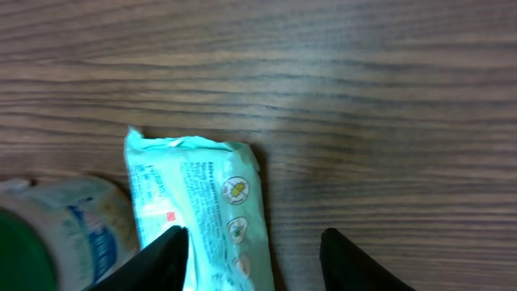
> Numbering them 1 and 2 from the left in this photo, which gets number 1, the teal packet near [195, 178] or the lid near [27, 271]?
the lid
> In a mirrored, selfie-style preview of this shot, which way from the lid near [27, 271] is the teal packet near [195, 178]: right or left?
left
